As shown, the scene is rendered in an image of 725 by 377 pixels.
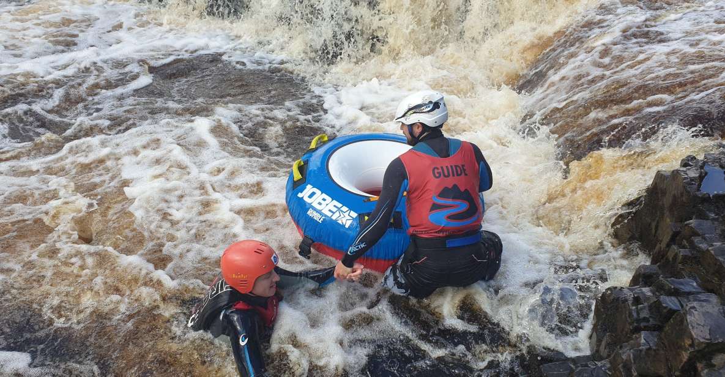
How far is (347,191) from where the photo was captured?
3951 mm

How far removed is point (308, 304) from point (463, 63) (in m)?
6.22

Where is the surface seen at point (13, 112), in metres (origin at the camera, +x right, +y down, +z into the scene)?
(-5.04, -1.09, 6.87)

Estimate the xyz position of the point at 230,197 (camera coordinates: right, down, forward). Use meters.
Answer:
(-1.41, 0.10, 5.07)

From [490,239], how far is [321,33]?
706cm

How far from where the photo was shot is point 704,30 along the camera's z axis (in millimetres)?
6008

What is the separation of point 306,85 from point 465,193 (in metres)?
5.67

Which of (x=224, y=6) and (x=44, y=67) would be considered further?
(x=224, y=6)

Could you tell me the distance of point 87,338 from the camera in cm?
340

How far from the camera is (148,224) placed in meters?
4.62

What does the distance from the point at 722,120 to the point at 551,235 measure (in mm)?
1824

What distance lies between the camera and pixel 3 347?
3.34 meters

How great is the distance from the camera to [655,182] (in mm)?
3561

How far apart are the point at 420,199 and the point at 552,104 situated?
3.71 meters

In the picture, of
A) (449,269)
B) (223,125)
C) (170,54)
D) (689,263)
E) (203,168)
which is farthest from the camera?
(170,54)

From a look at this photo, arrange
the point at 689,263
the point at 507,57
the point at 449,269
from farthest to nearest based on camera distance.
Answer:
the point at 507,57
the point at 449,269
the point at 689,263

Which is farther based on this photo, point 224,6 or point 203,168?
point 224,6

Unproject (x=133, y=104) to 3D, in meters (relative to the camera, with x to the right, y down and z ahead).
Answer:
(-3.53, -1.30, 7.32)

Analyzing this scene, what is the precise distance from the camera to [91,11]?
12.1 meters

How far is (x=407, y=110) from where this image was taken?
324 cm

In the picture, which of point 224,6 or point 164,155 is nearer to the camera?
point 164,155

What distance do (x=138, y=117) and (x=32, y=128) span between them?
4.57 feet

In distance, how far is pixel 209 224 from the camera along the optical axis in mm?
4645
